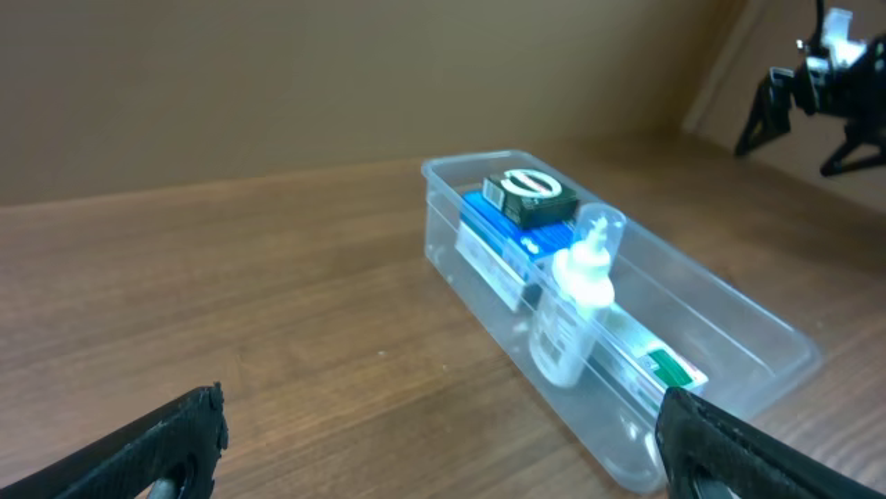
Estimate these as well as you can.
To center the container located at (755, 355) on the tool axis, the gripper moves 22.0 centimetres right and 13.2 centimetres down.
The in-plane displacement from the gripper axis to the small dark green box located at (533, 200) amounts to 7.7 centimetres right and 6.0 centimetres down.
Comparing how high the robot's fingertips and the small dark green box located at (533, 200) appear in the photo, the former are lower.
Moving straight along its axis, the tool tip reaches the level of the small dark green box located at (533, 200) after 30.0 centimetres.
